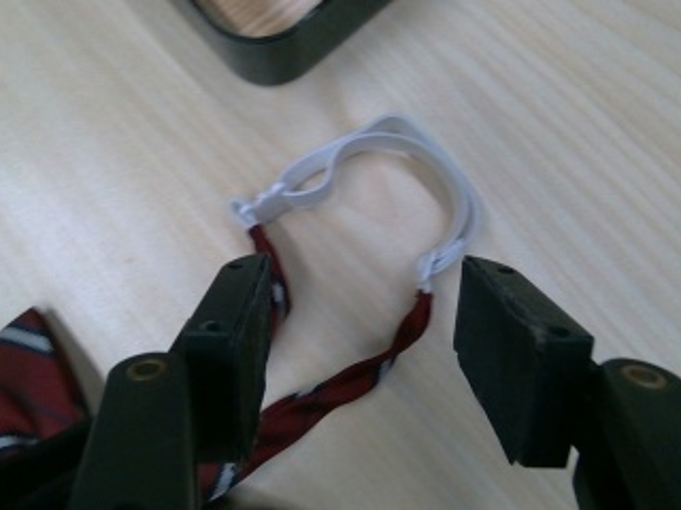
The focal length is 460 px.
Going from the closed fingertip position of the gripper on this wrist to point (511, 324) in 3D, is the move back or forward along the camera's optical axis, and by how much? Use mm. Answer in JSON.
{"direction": "back", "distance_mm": 33}

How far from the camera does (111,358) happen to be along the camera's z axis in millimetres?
153

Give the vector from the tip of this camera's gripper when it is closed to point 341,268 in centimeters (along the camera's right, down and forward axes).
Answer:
(-0.3, -0.2, 4.5)

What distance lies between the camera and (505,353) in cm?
8.2

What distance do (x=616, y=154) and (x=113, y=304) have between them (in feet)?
0.597

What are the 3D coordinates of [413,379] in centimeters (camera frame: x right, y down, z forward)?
(2.4, 4.1, 15.5)

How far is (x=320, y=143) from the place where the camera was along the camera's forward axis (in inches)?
6.40

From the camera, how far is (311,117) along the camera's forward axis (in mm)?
163

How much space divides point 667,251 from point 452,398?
89 mm

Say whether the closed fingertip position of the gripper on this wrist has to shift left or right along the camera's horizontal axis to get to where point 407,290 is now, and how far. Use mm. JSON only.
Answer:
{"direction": "right", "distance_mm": 19}

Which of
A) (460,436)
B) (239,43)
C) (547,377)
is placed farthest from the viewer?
(460,436)

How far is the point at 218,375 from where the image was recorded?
0.070 m

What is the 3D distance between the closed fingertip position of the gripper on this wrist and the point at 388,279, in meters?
0.047

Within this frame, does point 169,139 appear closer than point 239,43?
No

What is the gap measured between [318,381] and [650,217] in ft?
0.416

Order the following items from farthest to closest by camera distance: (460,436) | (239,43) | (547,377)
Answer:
(460,436) > (239,43) > (547,377)

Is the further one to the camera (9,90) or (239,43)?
(9,90)

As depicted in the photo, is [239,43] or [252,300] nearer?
[252,300]

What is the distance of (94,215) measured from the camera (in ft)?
0.516

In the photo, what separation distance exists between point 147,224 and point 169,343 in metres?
0.042

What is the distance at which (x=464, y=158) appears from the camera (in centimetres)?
16.4

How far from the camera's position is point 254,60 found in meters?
0.141

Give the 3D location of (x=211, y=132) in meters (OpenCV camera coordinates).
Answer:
(-0.046, -0.043, 0.162)

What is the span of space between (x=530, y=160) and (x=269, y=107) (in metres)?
0.094

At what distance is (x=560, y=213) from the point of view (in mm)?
163

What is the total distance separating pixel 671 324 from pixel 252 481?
149 millimetres

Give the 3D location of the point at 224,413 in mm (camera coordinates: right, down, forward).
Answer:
(-18, 25, 72)
